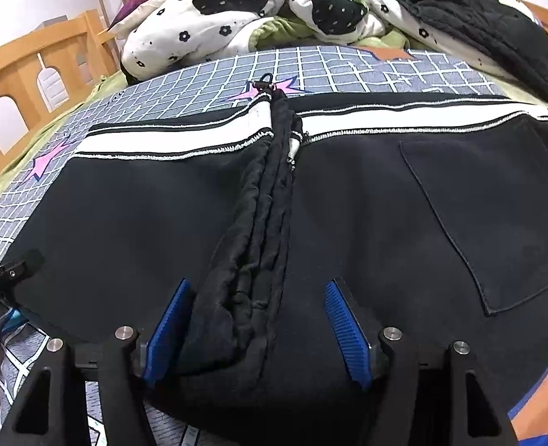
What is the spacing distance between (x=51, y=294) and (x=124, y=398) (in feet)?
0.48

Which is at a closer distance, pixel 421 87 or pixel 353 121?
pixel 353 121

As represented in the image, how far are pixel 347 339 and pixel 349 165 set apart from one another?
4.73 inches

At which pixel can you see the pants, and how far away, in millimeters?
(129, 234), 151 millimeters

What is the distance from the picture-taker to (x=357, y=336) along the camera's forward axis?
0.249ft

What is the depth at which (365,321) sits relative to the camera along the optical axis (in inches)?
3.26

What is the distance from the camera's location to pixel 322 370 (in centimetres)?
9.3

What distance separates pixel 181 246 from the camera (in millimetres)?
145

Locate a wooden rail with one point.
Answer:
(5, 85)

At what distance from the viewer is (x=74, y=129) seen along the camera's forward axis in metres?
0.44

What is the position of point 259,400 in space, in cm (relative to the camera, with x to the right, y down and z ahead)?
(-0.5, 7.2, 8.5)

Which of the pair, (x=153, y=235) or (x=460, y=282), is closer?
(x=460, y=282)

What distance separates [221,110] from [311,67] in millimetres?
234

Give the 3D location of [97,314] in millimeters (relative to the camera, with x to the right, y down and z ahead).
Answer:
(-104, 56, 118)

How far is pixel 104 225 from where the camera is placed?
15.8cm

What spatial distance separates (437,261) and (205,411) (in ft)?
0.43

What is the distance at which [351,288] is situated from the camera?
0.380ft

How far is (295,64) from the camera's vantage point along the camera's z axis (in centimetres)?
38.4

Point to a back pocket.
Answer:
(492, 218)

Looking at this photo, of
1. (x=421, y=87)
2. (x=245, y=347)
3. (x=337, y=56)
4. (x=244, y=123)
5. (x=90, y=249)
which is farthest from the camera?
(x=337, y=56)
